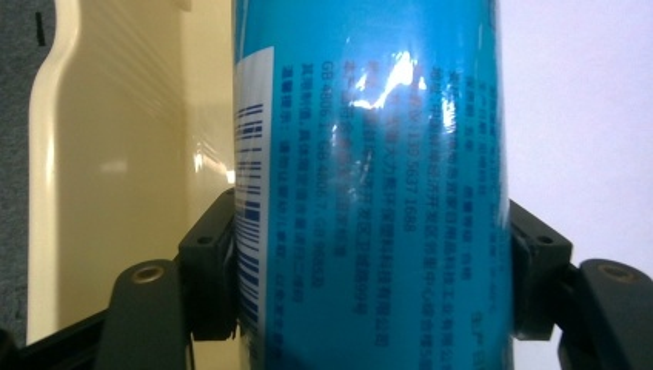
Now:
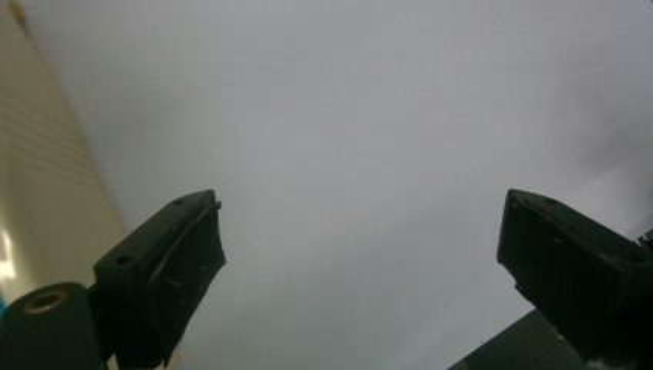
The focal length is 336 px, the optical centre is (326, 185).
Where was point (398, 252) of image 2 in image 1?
hidden
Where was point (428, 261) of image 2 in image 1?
hidden
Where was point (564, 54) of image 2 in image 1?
out of view
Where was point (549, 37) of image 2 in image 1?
out of view
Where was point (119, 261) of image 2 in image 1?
on the gripper
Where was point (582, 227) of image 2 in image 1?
on the gripper
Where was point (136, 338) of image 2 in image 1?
on the gripper
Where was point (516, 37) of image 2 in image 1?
out of view
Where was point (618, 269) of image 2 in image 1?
on the gripper
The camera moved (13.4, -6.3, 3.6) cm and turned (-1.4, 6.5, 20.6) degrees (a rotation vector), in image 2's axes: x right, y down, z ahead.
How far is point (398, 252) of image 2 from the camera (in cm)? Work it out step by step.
Match in image 1: hidden, so can't triangulate
Estimated depth ≈ 31.0 cm
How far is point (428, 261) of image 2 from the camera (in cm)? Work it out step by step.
Match in image 1: hidden, so can't triangulate
Estimated depth ≈ 31.5 cm
